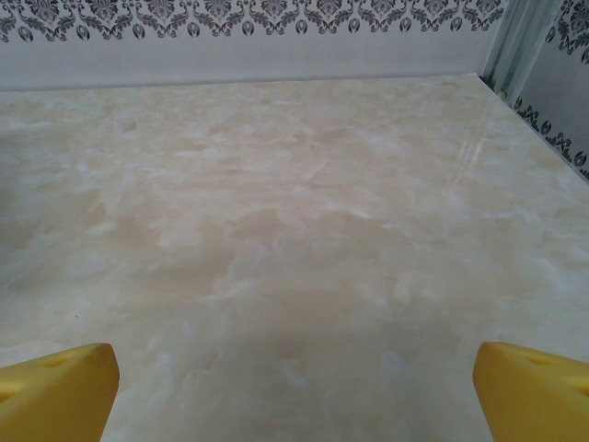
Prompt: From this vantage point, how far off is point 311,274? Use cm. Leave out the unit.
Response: 21.5

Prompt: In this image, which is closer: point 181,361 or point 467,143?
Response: point 181,361

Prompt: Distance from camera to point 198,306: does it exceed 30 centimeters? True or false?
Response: false

